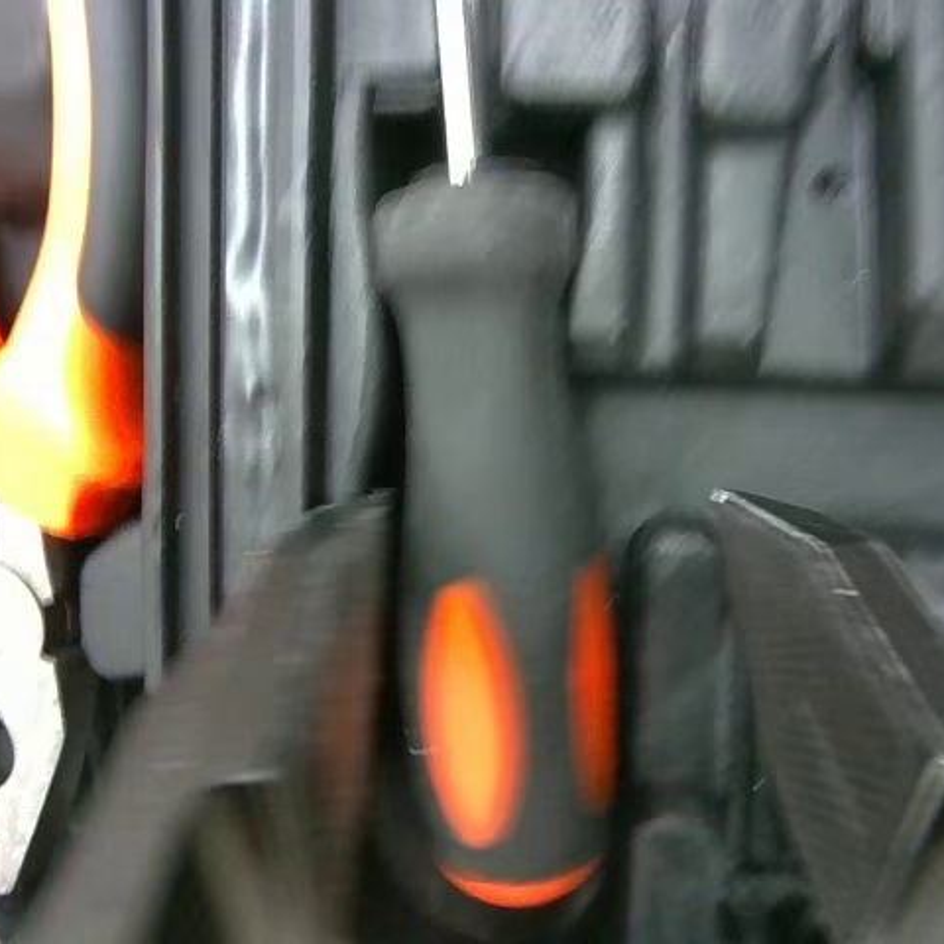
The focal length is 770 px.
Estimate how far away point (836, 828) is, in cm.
6.4
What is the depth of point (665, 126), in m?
0.094
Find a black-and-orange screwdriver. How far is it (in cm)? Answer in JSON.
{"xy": [486, 649], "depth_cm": 7.9}
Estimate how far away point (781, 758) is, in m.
0.074
